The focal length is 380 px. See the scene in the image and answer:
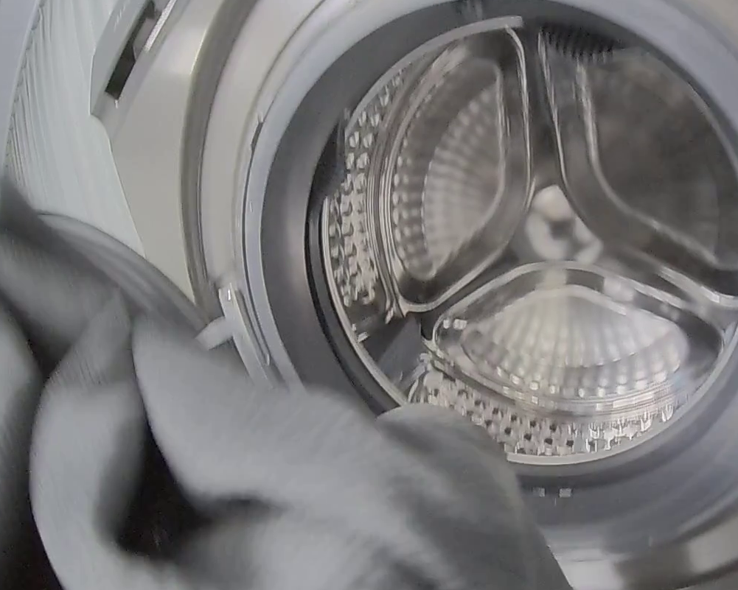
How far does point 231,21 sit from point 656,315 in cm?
47.9

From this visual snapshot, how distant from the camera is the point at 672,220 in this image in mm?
330

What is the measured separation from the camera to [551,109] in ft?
1.184

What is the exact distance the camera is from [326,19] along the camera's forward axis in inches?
6.95

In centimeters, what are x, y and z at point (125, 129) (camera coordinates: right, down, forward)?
(-22.5, -15.3, 31.4)

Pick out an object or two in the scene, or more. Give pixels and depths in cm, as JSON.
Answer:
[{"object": "drum", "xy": [546, 308], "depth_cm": 43.8}]

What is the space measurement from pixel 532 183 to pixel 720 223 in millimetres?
216

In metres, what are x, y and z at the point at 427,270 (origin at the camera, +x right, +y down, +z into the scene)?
(0.081, -0.035, 0.536)

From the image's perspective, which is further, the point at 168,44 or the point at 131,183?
the point at 131,183

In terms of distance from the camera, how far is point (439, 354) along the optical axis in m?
0.551

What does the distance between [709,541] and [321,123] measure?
1.076ft

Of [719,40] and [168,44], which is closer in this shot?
[719,40]

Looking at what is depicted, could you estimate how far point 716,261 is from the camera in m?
0.314

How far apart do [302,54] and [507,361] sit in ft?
1.392

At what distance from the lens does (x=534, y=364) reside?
45.4 cm

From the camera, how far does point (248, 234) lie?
0.825 feet

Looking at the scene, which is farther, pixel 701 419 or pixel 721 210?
pixel 721 210

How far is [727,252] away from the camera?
0.304 meters
